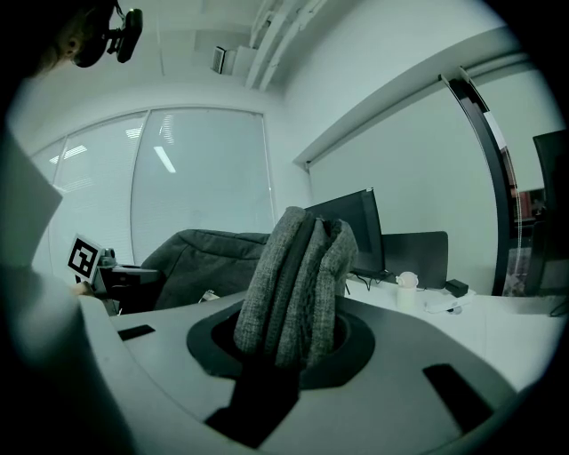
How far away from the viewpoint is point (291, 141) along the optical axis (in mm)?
1263

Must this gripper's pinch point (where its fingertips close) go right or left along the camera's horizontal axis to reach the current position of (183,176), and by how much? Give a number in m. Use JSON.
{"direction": "left", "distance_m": 0.792}

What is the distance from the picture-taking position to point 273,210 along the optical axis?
1.196 meters

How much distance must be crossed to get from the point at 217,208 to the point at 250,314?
1.077 metres

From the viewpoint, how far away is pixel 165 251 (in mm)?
245

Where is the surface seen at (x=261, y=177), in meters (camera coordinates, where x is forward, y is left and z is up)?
(1.176, 0.210, 0.436)

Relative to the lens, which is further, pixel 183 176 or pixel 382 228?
pixel 183 176

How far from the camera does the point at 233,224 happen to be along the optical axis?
104.2 centimetres

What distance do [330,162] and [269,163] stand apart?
21.63 inches

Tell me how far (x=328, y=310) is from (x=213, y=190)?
114.3 centimetres

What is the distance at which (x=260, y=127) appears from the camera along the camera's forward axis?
1.193 meters

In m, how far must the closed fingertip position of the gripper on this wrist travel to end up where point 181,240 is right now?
0.294

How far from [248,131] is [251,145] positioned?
160mm

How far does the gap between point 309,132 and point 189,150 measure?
102.3 centimetres

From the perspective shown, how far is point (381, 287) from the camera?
0.550 metres

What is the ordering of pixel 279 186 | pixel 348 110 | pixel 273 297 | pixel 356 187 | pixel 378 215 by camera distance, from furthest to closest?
1. pixel 279 186
2. pixel 356 187
3. pixel 348 110
4. pixel 378 215
5. pixel 273 297

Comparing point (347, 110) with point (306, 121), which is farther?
point (306, 121)

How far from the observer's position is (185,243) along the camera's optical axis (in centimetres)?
27.2

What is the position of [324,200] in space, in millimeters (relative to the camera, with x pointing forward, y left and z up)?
(1181, -356, 224)

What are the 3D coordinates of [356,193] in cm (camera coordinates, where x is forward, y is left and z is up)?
(51.7, -30.3, 13.4)

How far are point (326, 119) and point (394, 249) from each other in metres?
0.961

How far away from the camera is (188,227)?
2.910 ft

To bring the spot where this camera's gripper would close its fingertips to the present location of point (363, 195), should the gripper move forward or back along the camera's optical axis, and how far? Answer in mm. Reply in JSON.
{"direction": "forward", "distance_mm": 386}

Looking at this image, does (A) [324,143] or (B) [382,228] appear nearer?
(B) [382,228]

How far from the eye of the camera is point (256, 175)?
1155mm

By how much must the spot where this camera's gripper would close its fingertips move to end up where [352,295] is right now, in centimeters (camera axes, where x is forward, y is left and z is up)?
(45.3, -33.1, -28.5)

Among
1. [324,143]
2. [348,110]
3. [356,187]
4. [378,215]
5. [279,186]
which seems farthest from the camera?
[279,186]
